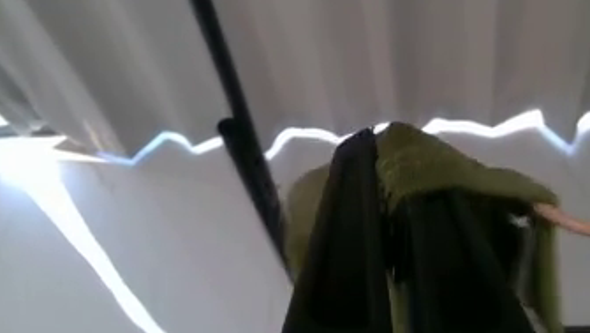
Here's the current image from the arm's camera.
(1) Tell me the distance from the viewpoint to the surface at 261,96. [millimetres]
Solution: around 1504 mm
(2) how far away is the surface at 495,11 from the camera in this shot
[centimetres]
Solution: around 122.0 cm
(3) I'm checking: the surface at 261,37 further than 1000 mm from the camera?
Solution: yes
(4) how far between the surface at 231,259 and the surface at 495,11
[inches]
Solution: around 33.5 in
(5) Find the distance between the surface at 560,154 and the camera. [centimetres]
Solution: around 140.4 cm
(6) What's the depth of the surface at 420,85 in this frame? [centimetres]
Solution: around 141.1 cm
